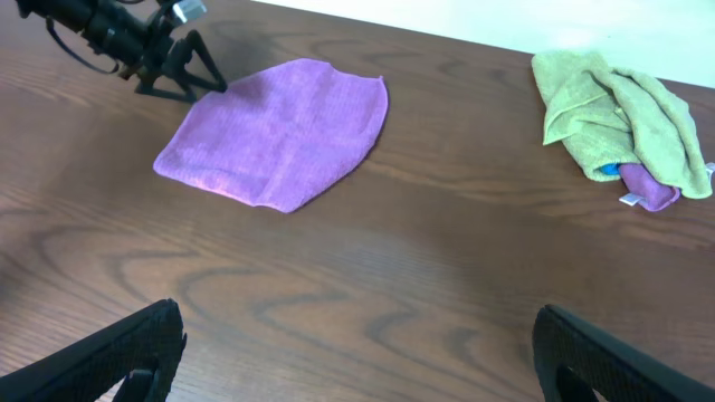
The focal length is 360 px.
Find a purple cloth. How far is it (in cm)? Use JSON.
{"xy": [274, 137], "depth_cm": 55.0}
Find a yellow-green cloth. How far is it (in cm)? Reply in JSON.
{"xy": [619, 121], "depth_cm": 50.0}
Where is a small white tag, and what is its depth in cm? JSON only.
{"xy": [631, 199], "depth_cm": 49.2}
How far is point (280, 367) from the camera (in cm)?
39.4
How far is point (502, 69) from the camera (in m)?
0.65
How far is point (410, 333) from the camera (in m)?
0.42
